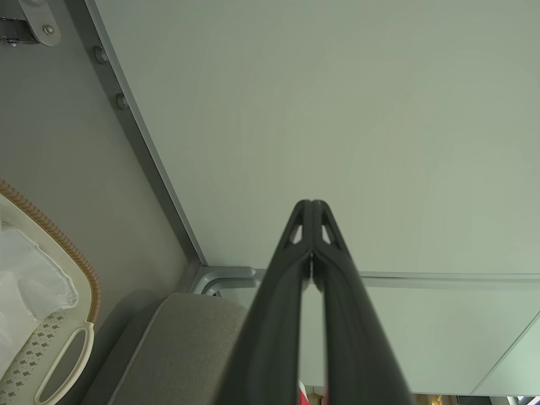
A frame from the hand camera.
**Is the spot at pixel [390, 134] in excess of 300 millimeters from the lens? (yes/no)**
Yes.

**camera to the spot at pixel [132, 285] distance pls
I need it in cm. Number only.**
71.2

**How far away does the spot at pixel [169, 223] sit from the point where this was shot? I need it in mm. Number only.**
860

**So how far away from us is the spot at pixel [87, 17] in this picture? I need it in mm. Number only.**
578

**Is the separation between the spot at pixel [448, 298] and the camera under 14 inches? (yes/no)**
No.

